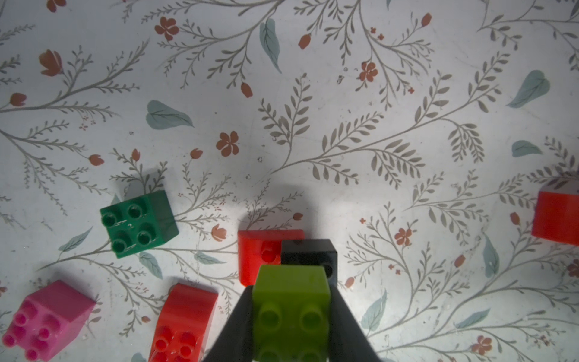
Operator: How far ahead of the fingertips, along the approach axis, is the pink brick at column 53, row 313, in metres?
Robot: 0.017 metres
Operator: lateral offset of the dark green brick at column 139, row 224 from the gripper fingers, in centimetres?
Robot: left: 9.4 centimetres
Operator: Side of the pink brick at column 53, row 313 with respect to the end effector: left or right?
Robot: left
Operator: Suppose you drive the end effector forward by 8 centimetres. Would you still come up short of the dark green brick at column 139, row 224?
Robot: no
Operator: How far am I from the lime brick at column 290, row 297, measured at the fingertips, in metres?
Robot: 0.019 metres
